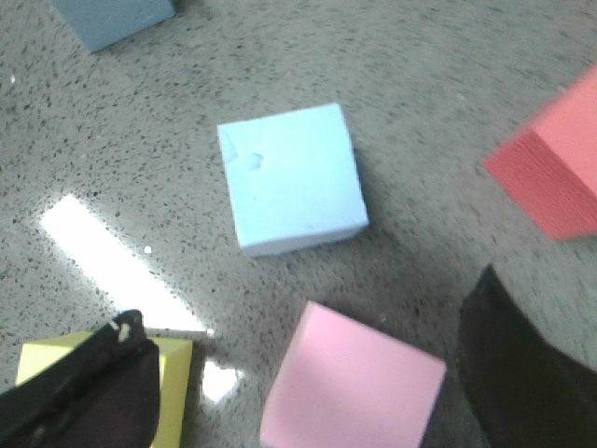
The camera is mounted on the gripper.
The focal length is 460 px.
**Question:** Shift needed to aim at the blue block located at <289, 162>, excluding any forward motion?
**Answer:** Left: 0.007 m, up: 0.017 m.

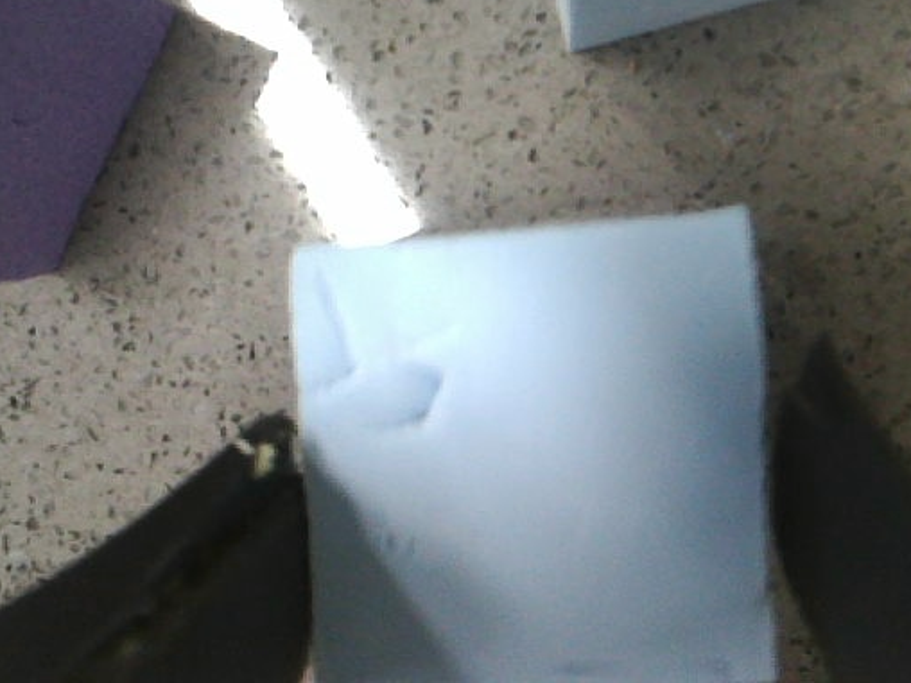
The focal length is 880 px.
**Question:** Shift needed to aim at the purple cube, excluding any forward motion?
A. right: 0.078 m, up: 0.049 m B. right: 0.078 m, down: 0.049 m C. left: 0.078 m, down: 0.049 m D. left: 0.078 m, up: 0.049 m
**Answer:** D

